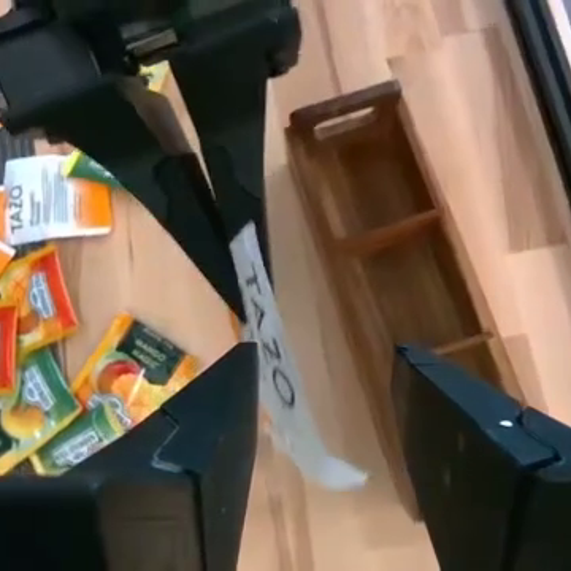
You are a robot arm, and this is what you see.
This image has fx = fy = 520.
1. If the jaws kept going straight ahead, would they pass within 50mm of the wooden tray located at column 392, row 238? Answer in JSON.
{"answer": false}
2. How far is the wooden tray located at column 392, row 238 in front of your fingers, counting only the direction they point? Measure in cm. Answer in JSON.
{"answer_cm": 22}
